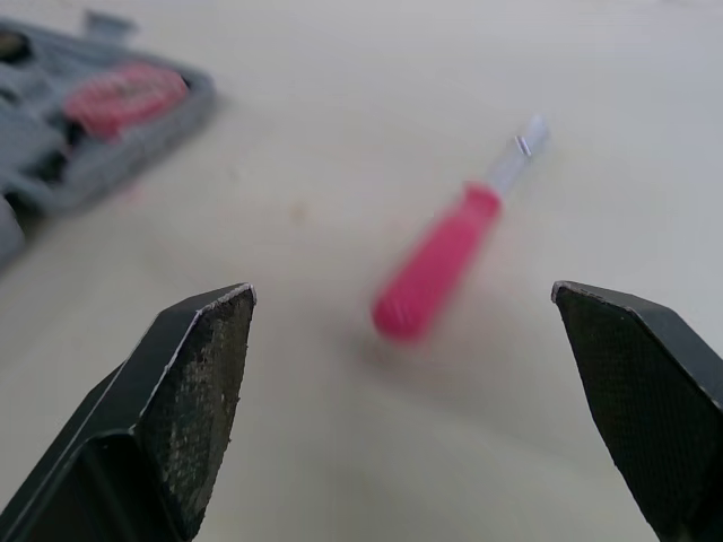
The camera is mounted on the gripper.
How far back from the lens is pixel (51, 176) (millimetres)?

206

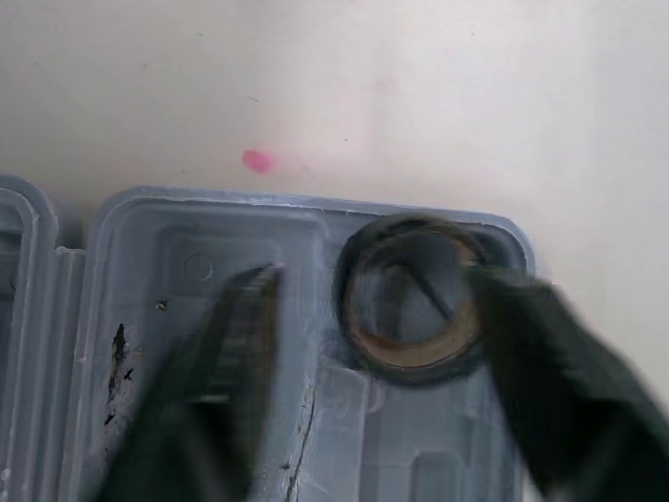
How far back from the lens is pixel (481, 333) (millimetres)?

99

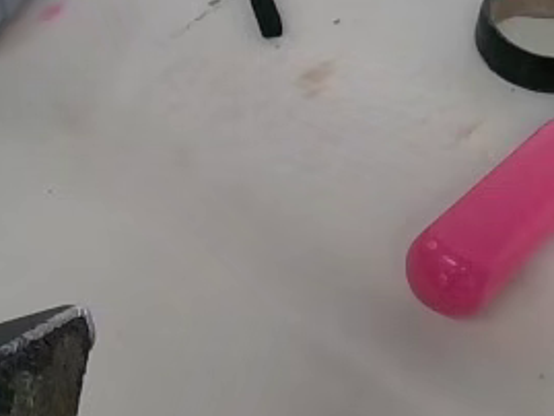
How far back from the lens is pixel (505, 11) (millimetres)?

252

